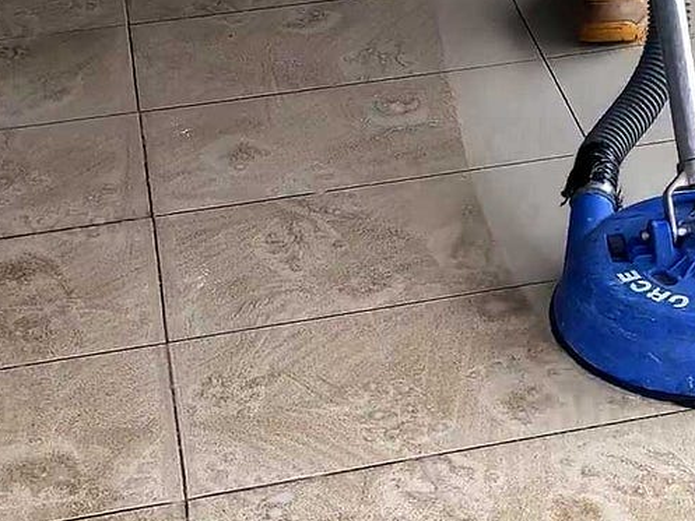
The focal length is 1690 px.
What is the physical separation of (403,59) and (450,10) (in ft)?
0.50

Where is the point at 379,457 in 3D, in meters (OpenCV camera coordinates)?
(0.03, 0.19, 1.61)

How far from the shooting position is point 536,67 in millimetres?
2248

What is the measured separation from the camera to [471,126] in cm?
213

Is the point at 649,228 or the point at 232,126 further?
the point at 232,126

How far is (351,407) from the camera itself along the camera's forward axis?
168 centimetres

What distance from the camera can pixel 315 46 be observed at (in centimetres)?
237

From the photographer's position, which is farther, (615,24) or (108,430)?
(615,24)

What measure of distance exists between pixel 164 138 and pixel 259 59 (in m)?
0.23

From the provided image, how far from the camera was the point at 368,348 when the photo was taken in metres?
1.76

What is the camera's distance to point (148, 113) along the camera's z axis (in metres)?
2.26

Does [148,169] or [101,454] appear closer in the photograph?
[101,454]

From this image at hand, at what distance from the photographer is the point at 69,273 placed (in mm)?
1948

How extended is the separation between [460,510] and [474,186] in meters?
0.57

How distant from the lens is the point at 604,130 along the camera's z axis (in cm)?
179

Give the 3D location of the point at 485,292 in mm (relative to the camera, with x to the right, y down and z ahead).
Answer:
(149, 35, 1826)

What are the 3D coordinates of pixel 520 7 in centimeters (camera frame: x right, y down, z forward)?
(25, -36, 241)

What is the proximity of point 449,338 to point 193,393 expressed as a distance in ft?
0.87

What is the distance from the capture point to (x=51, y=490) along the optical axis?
1.63 metres

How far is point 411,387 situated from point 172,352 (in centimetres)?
26

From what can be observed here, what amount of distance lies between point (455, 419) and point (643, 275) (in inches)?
9.1
